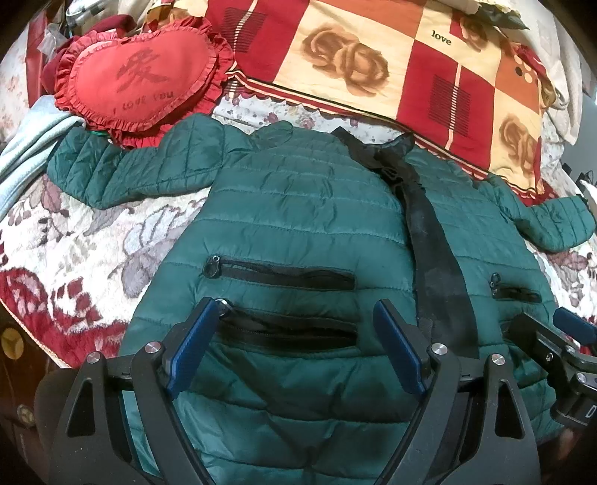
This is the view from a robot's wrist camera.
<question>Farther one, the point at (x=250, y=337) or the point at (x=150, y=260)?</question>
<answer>the point at (x=150, y=260)</answer>
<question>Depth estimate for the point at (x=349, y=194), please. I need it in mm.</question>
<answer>approx. 235 mm</answer>
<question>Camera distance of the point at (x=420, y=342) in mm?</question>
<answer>approx. 75 mm</answer>
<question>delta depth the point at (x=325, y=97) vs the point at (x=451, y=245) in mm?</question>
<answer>approx. 211 mm</answer>
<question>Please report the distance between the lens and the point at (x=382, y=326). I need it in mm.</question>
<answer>approx. 100 mm</answer>
